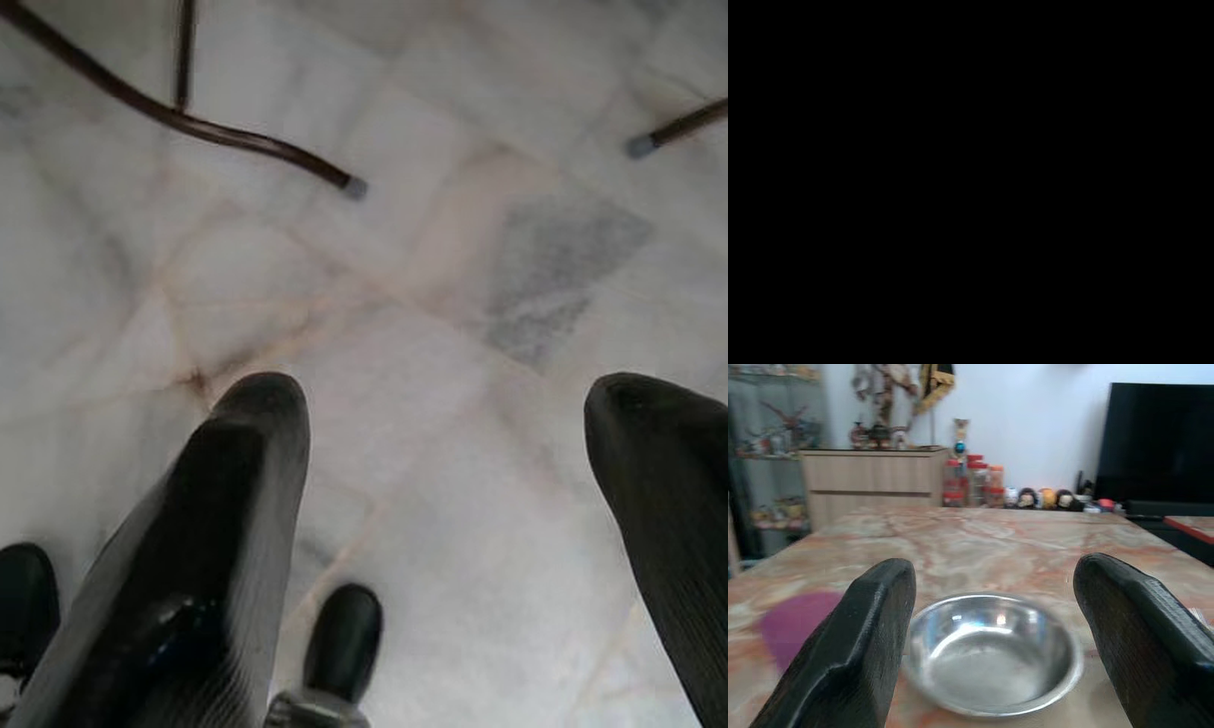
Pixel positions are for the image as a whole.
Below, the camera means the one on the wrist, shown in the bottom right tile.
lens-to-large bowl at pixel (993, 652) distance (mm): 343
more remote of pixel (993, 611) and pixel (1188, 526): pixel (1188, 526)
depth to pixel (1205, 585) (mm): 531
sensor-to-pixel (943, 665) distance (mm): 322
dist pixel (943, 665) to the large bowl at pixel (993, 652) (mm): 59
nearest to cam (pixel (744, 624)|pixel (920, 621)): pixel (920, 621)
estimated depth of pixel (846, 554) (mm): 627
